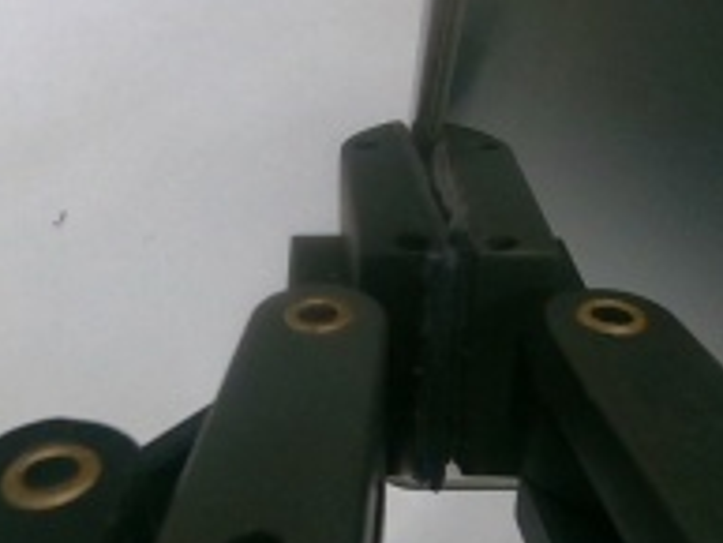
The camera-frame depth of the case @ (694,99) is 127 millimetres.
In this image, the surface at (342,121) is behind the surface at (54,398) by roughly 65 millimetres.
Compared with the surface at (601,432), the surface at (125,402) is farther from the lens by 154 millimetres.
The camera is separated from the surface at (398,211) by 96 millimetres.
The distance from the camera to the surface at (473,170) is 105 millimetres.
